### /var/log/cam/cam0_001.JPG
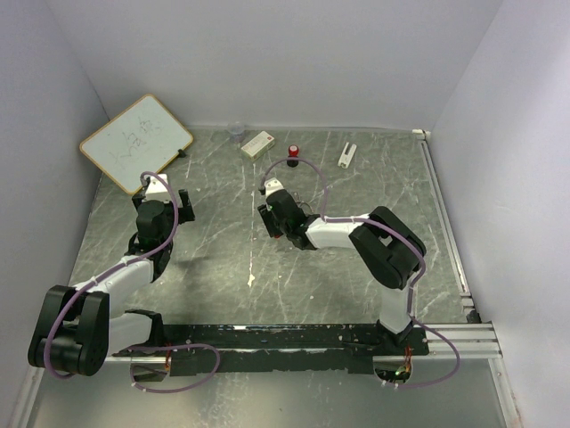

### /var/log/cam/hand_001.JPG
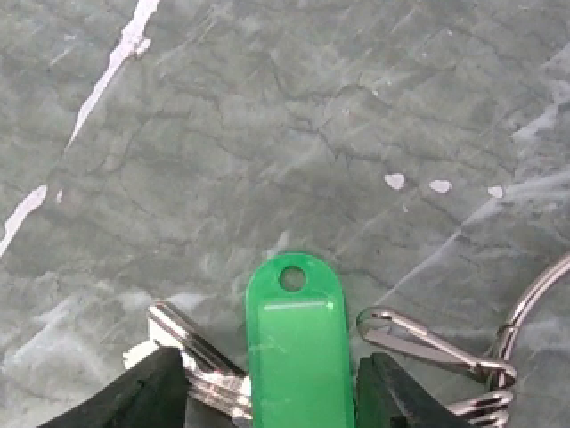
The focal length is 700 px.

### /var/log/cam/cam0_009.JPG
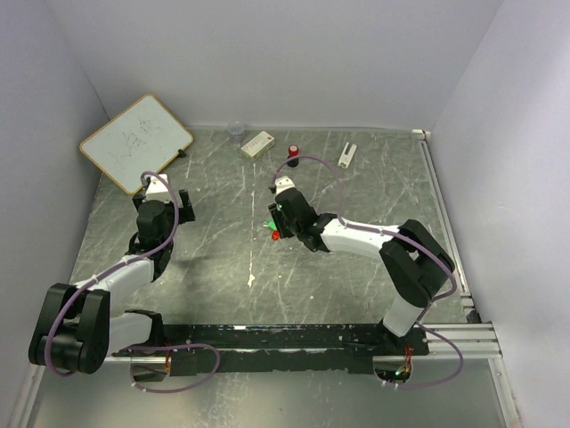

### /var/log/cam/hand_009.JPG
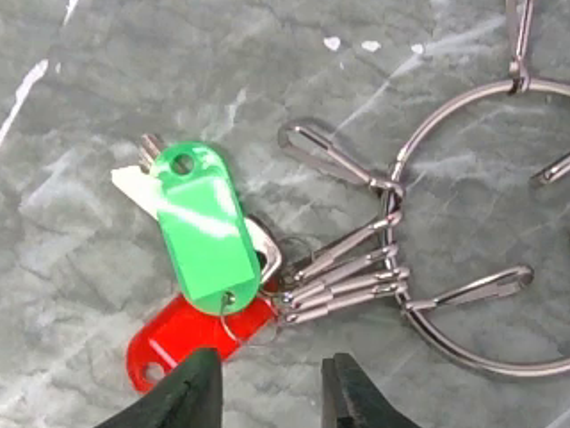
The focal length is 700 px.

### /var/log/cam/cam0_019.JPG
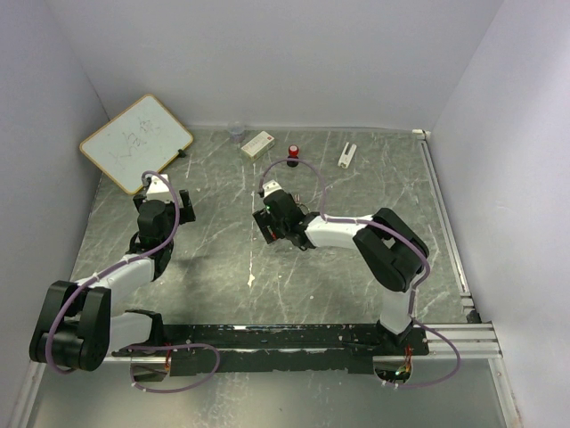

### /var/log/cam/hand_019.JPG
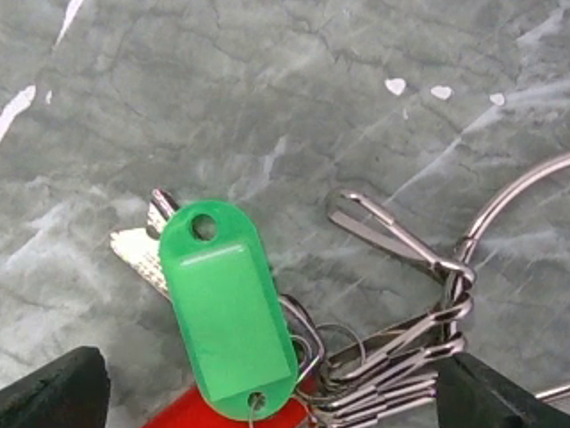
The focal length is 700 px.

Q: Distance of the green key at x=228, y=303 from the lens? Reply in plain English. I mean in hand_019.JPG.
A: 5.7 inches, roughly.
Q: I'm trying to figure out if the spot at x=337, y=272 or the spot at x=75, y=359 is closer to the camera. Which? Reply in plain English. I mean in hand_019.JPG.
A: The spot at x=75, y=359, I think.
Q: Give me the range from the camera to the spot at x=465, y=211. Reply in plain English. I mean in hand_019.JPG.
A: That's 6.4 inches.
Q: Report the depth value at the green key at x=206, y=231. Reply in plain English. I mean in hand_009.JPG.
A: 7.5 inches, roughly.
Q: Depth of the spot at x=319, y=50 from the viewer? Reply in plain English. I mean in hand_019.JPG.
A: It's roughly 6.3 inches from the lens.
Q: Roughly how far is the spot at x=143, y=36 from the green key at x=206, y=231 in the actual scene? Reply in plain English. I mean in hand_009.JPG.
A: My estimate is 2.3 inches.
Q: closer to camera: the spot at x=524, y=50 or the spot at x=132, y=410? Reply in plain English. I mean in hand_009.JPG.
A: The spot at x=132, y=410, it seems.
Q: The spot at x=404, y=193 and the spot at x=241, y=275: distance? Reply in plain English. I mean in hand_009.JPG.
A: About 2.0 inches apart.
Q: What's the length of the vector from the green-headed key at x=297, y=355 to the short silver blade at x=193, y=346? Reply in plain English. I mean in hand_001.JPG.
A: About 1.0 inches apart.
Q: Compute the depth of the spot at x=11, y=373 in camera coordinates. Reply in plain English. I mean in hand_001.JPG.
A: The depth is 6.1 inches.
